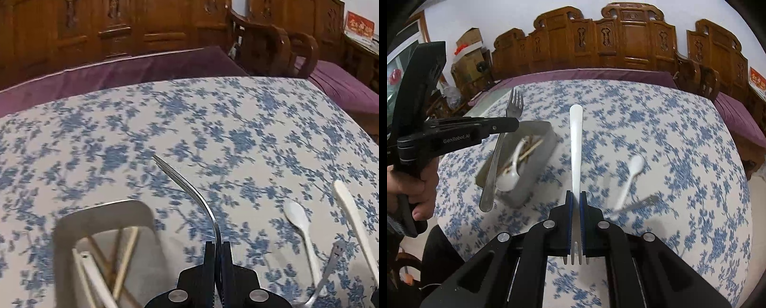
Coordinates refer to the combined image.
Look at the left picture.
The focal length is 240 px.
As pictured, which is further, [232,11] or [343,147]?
[232,11]

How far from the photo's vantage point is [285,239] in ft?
0.933

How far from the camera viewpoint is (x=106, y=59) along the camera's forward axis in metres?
1.099

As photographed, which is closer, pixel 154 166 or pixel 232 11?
pixel 154 166

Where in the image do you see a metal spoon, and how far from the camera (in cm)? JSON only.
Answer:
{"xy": [331, 267], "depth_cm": 24.3}

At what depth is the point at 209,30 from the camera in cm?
114.2

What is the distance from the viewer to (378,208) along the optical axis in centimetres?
32.1

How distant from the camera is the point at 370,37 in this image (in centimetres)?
122.2

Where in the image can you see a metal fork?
(187,190)

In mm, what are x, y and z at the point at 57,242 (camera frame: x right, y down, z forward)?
(-155, 94, 231)

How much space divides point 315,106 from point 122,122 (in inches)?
18.99

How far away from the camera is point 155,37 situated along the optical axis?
1.105 m

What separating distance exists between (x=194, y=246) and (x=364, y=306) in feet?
0.812

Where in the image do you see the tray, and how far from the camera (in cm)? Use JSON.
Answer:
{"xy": [66, 232], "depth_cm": 25.4}

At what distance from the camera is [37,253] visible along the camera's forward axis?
0.854 feet

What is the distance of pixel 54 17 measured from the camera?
36.39 inches

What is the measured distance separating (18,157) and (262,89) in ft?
2.012

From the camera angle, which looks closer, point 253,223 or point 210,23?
point 253,223

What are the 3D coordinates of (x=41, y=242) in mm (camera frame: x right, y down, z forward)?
(-214, 113, 274)

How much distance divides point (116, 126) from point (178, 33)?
2.845ft
